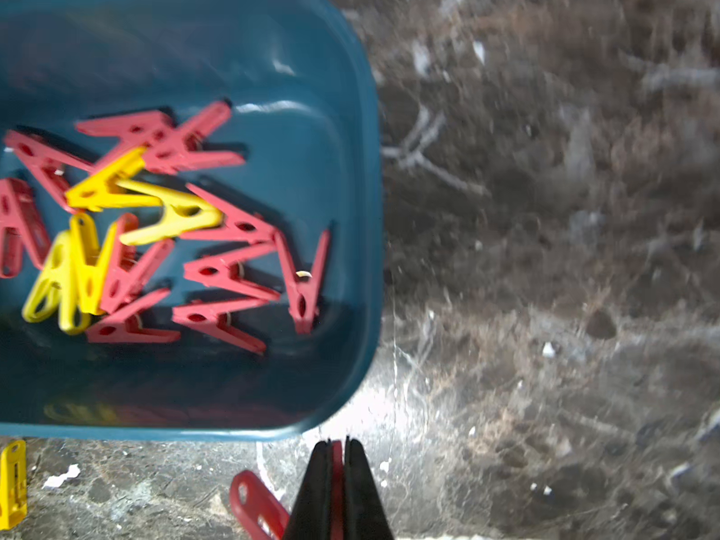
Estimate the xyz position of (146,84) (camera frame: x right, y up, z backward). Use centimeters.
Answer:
(-11.6, 9.3, -15.6)

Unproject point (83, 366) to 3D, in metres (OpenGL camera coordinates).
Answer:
(-0.168, -0.054, -0.168)

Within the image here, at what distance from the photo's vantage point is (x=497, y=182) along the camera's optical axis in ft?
0.58

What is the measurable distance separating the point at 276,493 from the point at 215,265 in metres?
0.14

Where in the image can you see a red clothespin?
(256, 505)

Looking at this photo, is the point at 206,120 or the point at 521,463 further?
the point at 521,463

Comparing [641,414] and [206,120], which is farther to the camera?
[641,414]

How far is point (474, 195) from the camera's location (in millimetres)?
177

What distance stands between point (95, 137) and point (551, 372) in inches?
11.88

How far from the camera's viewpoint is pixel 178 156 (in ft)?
0.54

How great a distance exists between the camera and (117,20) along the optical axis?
4.69 inches

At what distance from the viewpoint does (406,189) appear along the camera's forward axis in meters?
0.18

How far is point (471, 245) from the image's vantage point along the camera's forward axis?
0.586ft

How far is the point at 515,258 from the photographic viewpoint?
0.18m

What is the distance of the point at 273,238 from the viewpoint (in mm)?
168

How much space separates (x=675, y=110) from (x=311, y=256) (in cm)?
20.3

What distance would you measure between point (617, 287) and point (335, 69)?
0.18 m
